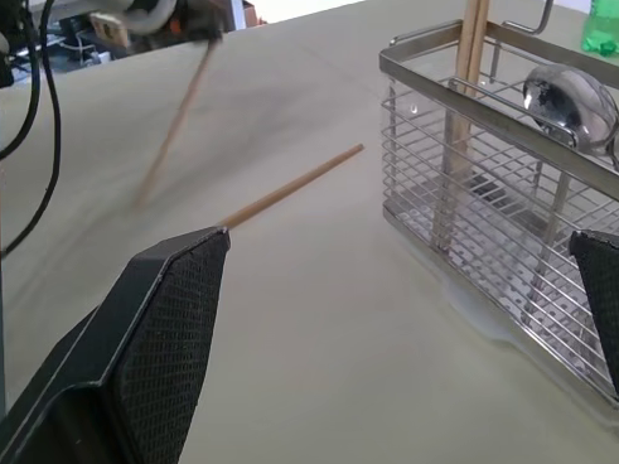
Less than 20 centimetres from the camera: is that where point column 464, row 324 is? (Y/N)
N
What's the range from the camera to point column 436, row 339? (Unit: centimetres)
31.6 centimetres or so.
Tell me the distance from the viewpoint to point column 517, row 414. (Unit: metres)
Its depth is about 0.274 metres.
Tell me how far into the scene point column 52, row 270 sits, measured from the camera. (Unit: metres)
Its depth is about 0.392 metres.
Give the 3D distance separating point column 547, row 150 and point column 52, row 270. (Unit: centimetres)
Straight line: 35.8 centimetres.
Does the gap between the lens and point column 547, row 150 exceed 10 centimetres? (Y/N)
Y
